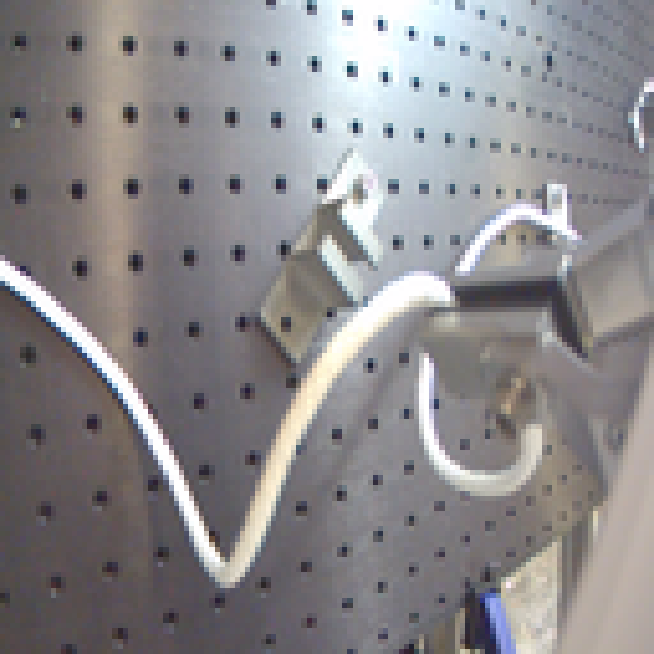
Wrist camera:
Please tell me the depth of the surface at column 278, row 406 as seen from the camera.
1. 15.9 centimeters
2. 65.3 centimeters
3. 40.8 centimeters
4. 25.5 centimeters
4
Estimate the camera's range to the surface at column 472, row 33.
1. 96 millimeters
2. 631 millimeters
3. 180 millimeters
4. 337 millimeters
4
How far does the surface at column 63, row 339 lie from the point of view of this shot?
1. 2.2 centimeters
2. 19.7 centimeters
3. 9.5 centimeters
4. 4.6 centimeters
2
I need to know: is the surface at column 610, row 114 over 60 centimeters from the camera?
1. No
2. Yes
1
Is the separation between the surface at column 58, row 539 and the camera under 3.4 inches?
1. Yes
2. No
2
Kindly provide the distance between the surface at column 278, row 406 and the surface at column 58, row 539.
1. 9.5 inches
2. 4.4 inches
2
